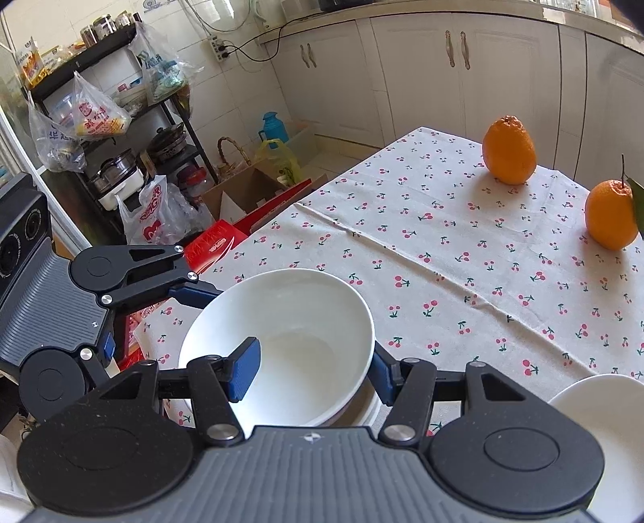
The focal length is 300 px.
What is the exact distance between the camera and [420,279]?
0.282m

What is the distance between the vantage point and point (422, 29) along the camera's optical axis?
2.416 feet

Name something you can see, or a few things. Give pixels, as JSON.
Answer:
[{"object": "loaded shelf", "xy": [86, 60]}]

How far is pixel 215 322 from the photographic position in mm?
164

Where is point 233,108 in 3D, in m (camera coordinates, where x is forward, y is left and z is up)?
(1.533, 0.467, 0.991)

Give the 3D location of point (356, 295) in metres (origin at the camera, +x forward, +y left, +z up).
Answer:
(0.152, -0.022, -0.010)

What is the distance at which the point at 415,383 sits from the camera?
0.082 metres

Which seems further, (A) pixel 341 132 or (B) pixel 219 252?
(A) pixel 341 132

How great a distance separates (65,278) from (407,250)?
308 millimetres

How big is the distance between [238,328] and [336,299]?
0.059 meters

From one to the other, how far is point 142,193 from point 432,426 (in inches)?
45.91

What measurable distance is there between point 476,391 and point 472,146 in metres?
0.475

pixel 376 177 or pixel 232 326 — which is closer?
pixel 232 326

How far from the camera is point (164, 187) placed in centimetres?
107.2

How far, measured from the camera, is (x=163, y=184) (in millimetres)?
1065

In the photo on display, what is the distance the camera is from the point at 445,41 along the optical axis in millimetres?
715

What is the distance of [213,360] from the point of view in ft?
0.320

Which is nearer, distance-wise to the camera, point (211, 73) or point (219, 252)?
point (219, 252)
